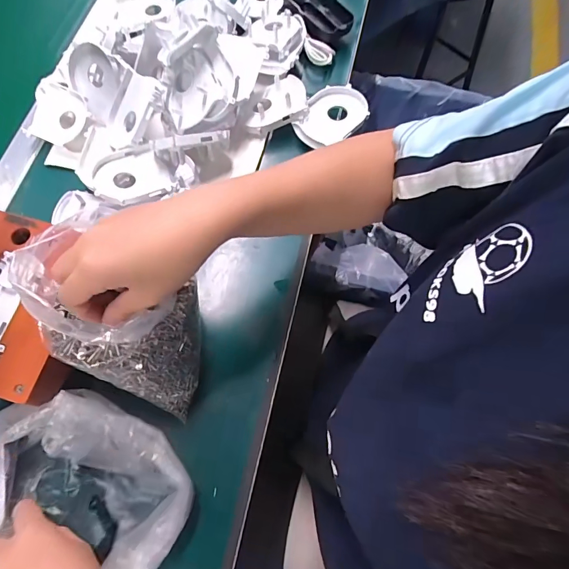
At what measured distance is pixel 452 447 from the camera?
212 mm

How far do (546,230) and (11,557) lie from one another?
37.1 cm

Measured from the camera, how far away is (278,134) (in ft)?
1.506

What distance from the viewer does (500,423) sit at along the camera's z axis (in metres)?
0.203

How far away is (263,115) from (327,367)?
1.032ft

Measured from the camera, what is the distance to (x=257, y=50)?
0.444 m

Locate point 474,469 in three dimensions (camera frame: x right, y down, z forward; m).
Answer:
(0.095, 0.094, 0.200)

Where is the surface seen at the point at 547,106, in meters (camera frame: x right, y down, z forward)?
(0.150, -0.102, 0.241)

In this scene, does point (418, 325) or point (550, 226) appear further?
point (418, 325)

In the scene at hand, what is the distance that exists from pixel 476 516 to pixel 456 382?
0.066 m

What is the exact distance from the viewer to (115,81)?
0.417 meters

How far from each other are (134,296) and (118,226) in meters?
0.046

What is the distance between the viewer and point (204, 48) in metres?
0.397

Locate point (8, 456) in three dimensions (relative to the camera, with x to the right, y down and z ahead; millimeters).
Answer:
(-235, 146, 292)

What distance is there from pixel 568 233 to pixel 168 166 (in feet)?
1.203

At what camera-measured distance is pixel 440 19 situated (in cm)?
107.6

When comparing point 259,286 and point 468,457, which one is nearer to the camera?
point 468,457

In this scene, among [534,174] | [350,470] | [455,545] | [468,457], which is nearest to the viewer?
[455,545]

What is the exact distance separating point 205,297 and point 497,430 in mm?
268

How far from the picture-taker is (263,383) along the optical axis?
0.356m

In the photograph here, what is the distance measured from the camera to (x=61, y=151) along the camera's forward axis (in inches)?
16.72

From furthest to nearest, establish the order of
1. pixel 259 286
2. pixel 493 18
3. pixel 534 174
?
pixel 493 18 → pixel 259 286 → pixel 534 174

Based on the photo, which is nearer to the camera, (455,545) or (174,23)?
(455,545)
